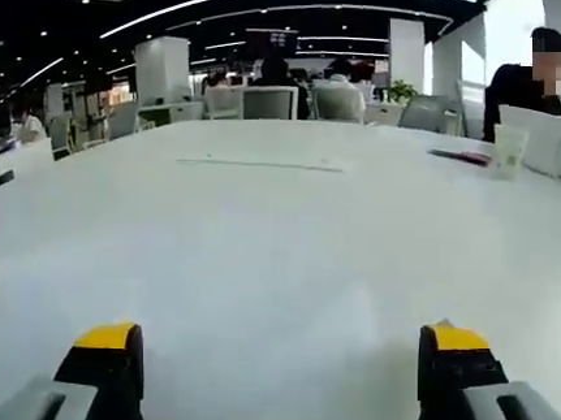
Operator: Estimate depth: the surface at column 382, row 74.
a) 3.57 m
b) 5.02 m
c) 2.54 m
d) 7.05 m
Robot: b)
Operator: Depth estimate for the surface at column 370, row 121, please.
a) 0.99 m
b) 0.60 m
c) 2.69 m
d) 1.63 m
Robot: c)
Operator: is the surface at column 121, row 321 behind the surface at column 167, row 64 depth-wise
a) Yes
b) No
Robot: b)
